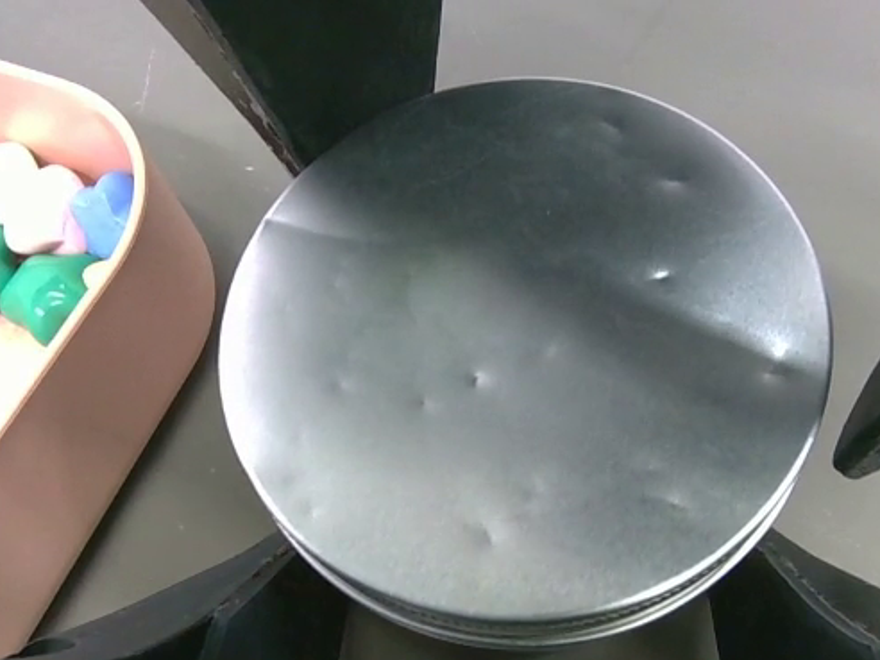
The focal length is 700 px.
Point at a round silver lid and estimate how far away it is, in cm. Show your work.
Pixel: (526, 344)
Edges: (220, 363), (829, 363)
Size in pixels = 829 - 220 = 609 px
Physical size ≈ 7.7 cm
Depth = focal length · physical size / size in pixels = 700 · 7.7 / 609 = 8.9 cm
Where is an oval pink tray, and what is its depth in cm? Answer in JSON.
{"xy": [49, 424], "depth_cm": 12.4}
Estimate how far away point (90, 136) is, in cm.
15.7
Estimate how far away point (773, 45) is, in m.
0.204
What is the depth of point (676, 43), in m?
0.205
